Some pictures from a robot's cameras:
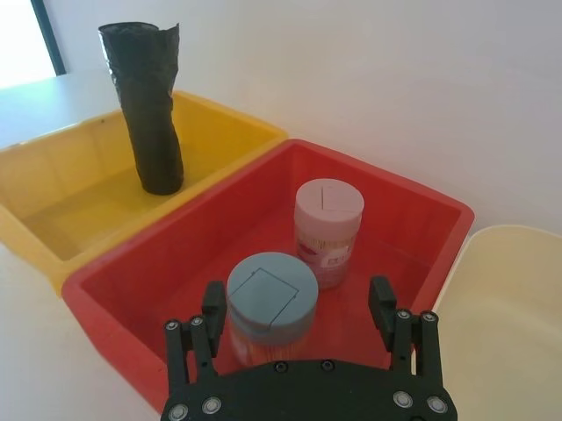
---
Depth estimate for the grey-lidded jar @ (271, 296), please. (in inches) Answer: Estimated at 7.3 inches.
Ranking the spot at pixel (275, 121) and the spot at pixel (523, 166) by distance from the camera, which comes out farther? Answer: The spot at pixel (275, 121).
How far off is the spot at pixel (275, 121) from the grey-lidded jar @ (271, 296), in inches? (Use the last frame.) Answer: I'd say 12.1 inches.
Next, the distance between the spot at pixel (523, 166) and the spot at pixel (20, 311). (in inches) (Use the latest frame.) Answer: They're about 16.9 inches apart.
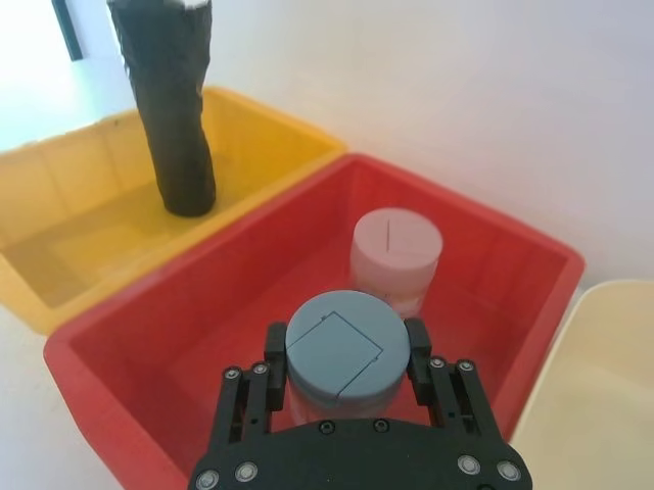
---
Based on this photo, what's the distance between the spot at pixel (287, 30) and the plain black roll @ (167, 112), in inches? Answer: It's about 7.2 inches.
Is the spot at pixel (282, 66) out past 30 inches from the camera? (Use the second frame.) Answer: No
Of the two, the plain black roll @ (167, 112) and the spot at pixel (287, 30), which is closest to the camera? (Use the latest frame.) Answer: I'd say the plain black roll @ (167, 112).
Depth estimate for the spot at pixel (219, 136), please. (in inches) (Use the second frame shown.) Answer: About 15.7 inches from the camera.
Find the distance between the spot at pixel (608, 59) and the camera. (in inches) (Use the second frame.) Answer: Approximately 9.7 inches.
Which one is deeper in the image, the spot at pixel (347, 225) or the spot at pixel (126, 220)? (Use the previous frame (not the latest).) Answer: I think the spot at pixel (126, 220).
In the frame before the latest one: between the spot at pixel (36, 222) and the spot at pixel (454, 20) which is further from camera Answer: I think the spot at pixel (36, 222).
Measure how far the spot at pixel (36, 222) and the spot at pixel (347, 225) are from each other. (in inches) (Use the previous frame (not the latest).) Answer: Looks like 11.9 inches.
